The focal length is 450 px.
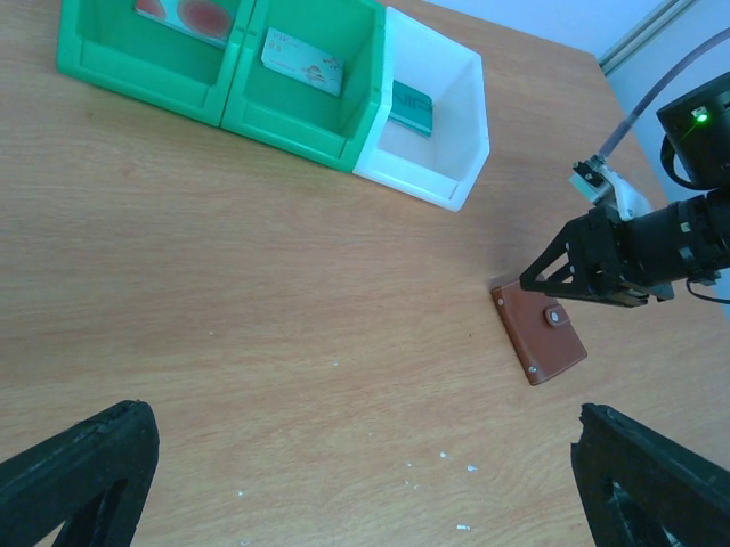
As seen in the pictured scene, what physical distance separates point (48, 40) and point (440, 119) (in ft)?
1.265

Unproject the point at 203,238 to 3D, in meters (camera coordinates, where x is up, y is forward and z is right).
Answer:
(0.025, 0.352, -0.125)

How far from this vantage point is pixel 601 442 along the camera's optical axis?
3.25 inches

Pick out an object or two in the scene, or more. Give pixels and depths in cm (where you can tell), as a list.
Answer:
- teal card (413, 106): 52.8 cm
- red-and-white card (183, 13)
- white bin (473, 138): 44.7 cm
- pale card (302, 60): 47.9 cm

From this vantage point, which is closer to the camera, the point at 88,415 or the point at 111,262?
the point at 88,415

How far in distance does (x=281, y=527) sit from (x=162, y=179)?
0.898ft

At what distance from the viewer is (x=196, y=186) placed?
0.368 m

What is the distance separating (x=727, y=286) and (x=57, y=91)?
2.921 ft

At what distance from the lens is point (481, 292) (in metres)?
0.461

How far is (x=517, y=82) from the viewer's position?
667 mm

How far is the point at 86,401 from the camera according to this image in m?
0.276

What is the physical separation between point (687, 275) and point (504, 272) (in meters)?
0.182

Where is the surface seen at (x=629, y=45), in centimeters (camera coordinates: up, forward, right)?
(41.1, 80.7, 48.9)

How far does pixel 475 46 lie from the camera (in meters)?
0.656

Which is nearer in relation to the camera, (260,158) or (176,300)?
(176,300)

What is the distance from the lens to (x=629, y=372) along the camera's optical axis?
513 millimetres

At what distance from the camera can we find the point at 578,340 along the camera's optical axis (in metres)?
0.470

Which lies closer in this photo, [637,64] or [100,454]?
[100,454]
